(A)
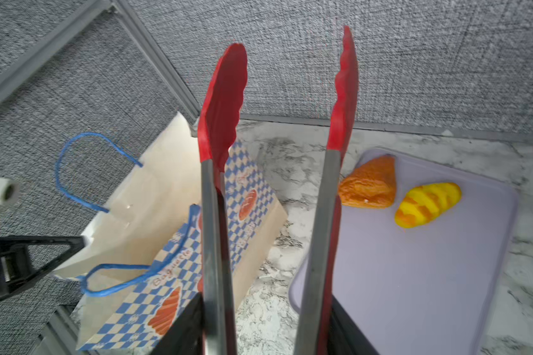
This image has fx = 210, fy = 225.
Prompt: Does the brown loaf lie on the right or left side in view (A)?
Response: Right.

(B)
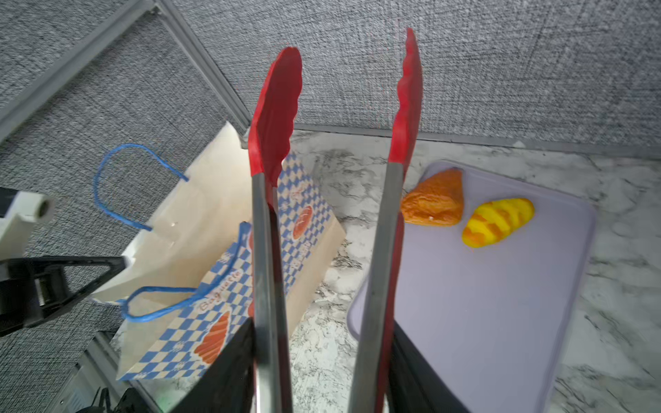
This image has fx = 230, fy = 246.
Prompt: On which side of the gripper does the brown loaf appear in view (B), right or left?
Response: Right.

